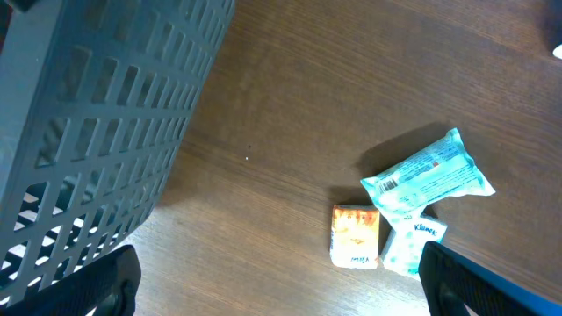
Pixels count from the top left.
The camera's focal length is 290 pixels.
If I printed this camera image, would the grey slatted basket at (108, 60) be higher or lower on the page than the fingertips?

In the camera image, the grey slatted basket at (108, 60) appears higher than the fingertips.

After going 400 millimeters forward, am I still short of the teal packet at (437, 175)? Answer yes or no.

no

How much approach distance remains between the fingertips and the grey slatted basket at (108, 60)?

94 millimeters in the pointing direction.

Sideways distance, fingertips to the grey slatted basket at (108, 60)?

From here, 96 millimeters to the left.

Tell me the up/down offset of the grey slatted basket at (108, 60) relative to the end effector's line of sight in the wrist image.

53 millimeters up relative to the gripper axis.

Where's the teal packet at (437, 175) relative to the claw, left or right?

That's right.

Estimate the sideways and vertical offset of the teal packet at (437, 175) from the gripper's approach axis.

Move 174 millimeters to the right and 83 millimeters down.

